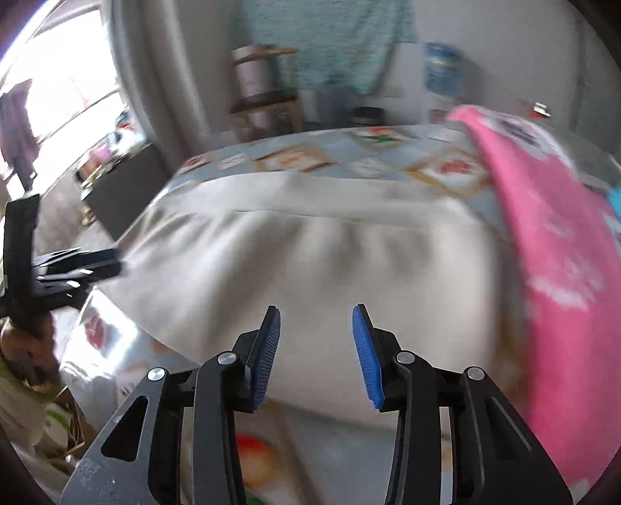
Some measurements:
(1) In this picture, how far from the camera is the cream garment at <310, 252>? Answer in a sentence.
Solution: The cream garment at <310, 252> lies at roughly 22.7 centimetres from the camera.
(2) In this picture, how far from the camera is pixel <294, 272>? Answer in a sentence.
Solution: Pixel <294, 272> lies at roughly 22.0 centimetres from the camera.
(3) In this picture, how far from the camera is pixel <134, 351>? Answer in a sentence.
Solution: Pixel <134, 351> lies at roughly 19.7 centimetres from the camera.
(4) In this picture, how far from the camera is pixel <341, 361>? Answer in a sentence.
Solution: Pixel <341, 361> lies at roughly 16.5 centimetres from the camera.
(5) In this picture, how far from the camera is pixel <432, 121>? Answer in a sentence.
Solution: Pixel <432, 121> lies at roughly 131.5 centimetres from the camera.
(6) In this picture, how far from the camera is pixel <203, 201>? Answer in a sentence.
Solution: Pixel <203, 201> lies at roughly 31.4 centimetres from the camera.
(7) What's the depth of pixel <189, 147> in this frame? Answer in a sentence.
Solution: Seen from the camera, pixel <189, 147> lies at a depth of 156.5 centimetres.
